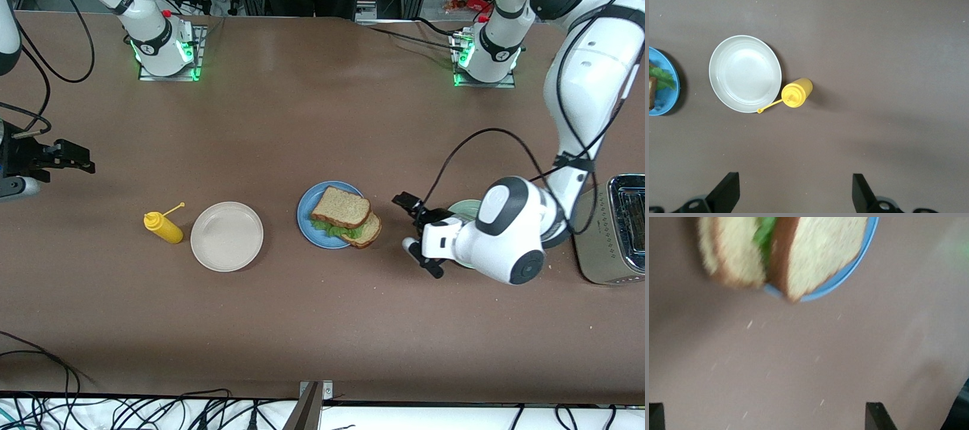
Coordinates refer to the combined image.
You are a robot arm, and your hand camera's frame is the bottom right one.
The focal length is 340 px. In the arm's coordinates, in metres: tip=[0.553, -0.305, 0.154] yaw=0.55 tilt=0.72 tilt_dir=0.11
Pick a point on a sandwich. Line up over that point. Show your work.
Sandwich: pixel (785, 229)
Where the gripper would land: (656, 304)
Error right in the image ≈ 0.081 m
Error up in the image ≈ 0.061 m
Image right, in the arm's axes = (cos(yaw), sin(yaw)) = (cos(0.55), sin(0.55)) = (0.853, 0.523)
Image up, in the arm's axes = (-sin(yaw), cos(yaw)) = (-0.523, 0.853)
Move = error right * image right + error up * image up = 0.081 * (0.853, 0.523) + 0.061 * (-0.523, 0.853) = (0.037, 0.094) m
New position = tip + move = (0.553, -0.305) + (0.037, 0.094) = (0.590, -0.211) m
Distance to move = sqrt(0.037^2 + 0.094^2) = 0.101 m
Already lined up (within 0.02 m)? 0.101 >= 0.02, so no
